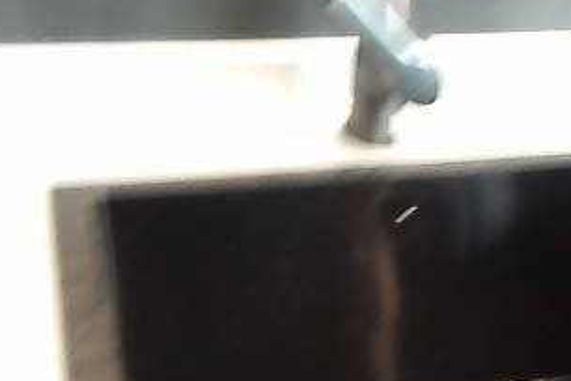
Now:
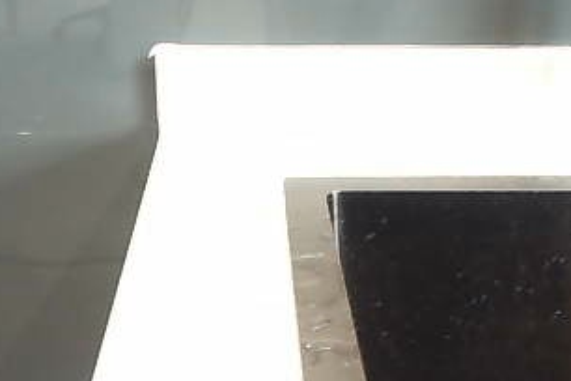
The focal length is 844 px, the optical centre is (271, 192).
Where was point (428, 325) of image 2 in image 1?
[192, 305]
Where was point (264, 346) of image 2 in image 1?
[30, 361]
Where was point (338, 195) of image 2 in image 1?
[102, 198]
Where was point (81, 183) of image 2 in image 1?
out of view
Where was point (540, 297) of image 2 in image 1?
[287, 272]
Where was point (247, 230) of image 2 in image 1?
[14, 242]
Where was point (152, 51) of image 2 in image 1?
out of view
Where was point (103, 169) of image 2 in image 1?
out of view
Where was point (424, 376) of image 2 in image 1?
[192, 349]
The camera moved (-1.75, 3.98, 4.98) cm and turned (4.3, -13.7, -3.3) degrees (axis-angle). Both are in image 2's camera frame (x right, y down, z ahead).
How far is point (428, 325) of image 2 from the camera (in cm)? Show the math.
In image 1: (192, 305)
Lens distortion: small
With the camera's turn undone = (192, 305) rotated by (-4.3, 13.7, 3.3) degrees = (387, 372)
Parallax in y = 372 − 325 = 47 px
Pixels from centre = 372 − 192 = 180 px
Depth = (focal length × move down − pixels from centre × move ahead) / parallax = (844 × 3.98 − 180 × 4.98) / 47 = (3359.12 − 896.4) / 47 = 2462.72 / 47 = 52.4 cm
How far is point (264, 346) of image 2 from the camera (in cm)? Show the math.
In image 1: (30, 361)
Lens distortion: small
With the camera's turn undone = (30, 361) rotated by (-4.3, 13.7, 3.3) degrees = (225, 412)
Parallax in y = 412 − 346 = 66 px
Pixels from centre = 412 − 192 = 220 px
Depth = (focal length × move down − pixels from centre × move ahead) / parallax = (844 × 3.98 − 220 × 4.98) / 66 = (3359.12 − 1095.6) / 66 = 2263.52 / 66 = 34.3 cm
